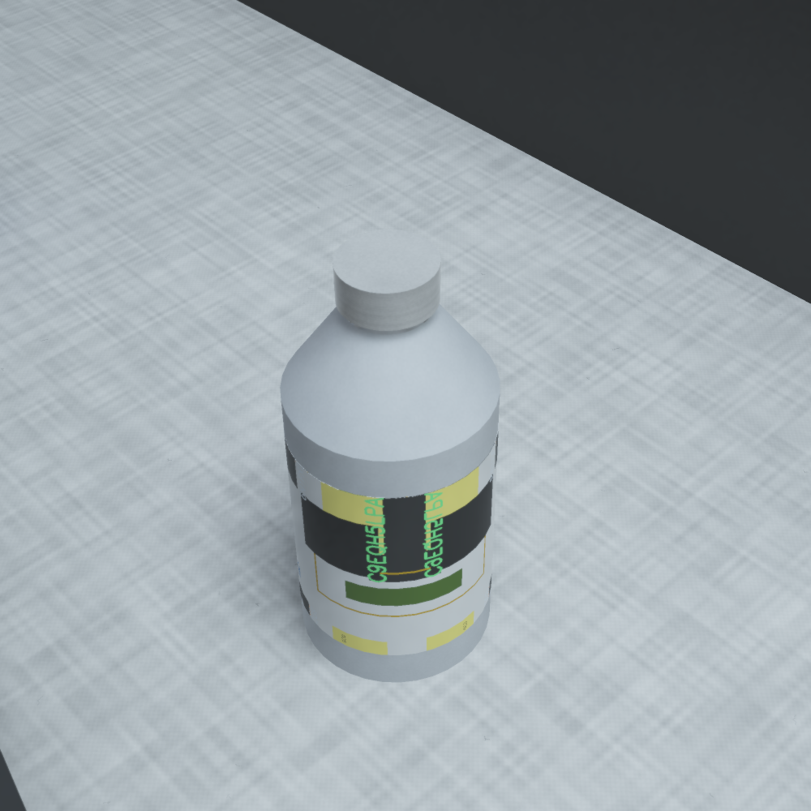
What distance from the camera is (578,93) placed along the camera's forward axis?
64.0cm

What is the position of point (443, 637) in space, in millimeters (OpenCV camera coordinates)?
(12, 76, 437)

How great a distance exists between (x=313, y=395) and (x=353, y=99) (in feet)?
1.268

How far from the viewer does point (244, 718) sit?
1.433 feet

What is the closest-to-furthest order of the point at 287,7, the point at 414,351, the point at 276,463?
1. the point at 414,351
2. the point at 276,463
3. the point at 287,7

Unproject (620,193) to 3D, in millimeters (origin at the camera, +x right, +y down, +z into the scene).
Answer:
(105, -104, 651)

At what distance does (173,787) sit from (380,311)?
6.66 inches

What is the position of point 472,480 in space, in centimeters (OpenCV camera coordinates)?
(2.0, 2.2, 39.6)

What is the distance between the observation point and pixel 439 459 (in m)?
0.380

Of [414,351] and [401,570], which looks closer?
[414,351]

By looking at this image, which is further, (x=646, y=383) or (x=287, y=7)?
(x=287, y=7)

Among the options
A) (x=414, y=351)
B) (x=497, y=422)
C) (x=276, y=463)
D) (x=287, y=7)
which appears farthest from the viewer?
(x=287, y=7)

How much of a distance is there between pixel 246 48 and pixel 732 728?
1.664 ft

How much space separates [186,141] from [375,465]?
37.6cm

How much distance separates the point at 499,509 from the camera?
19.84 inches

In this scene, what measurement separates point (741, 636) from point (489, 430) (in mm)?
134

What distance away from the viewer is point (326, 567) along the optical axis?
1.370ft

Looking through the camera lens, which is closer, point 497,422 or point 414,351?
point 414,351

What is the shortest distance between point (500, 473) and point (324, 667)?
112mm

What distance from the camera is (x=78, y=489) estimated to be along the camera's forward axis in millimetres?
515

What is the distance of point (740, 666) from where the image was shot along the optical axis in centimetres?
44.9

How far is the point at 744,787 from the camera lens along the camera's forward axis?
0.416 metres

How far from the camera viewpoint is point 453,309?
594 mm
